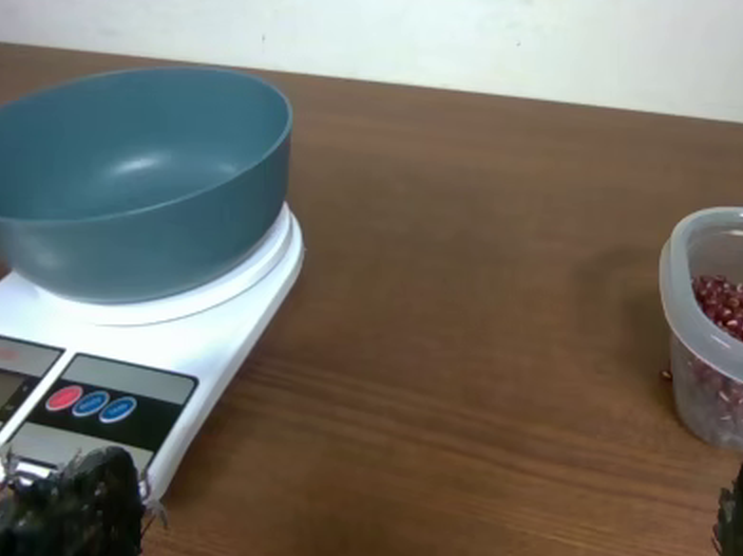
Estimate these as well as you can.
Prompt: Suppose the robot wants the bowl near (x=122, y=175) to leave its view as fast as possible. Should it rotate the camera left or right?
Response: Right

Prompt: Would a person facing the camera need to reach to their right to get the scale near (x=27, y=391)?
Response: Yes

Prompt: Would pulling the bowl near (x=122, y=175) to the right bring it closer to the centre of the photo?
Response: Yes

